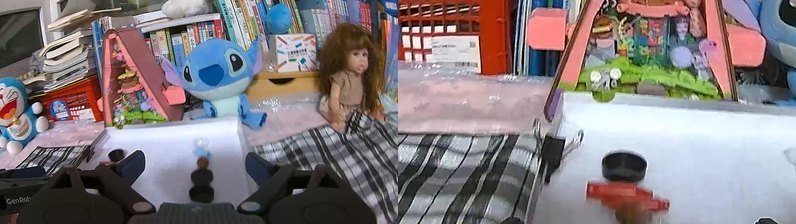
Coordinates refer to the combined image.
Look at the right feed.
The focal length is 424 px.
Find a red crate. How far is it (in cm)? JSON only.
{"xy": [419, 14], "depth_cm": 41.0}
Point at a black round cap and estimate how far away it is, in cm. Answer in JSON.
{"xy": [625, 165], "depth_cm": 31.1}
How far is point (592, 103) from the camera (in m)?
0.36
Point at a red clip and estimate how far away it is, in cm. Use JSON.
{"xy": [627, 196], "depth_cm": 27.8}
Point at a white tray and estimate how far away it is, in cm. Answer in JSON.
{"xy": [702, 121], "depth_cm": 37.1}
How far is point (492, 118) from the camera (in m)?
0.36
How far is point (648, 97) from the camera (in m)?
0.37
